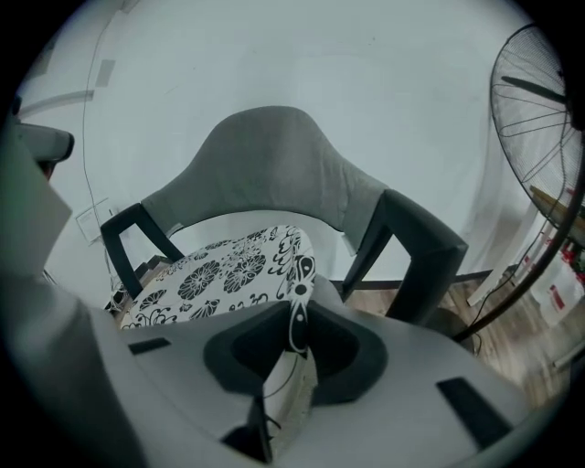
Query: Looking at this photo, what's the depth of the backrest at pixel (266, 164)?
Result: 322 millimeters
Query: Camera distance of the surface at (347, 135)?
Result: 344 millimeters
Query: Say how far the backrest at pixel (266, 164) is from the surface at (392, 220).
Result: 306 millimeters
Query: distance camera the surface at (286, 109)
Result: 274 millimeters
Query: Please estimate how far the surface at (252, 223) lies from the surface at (187, 245).
Result: 470 millimeters
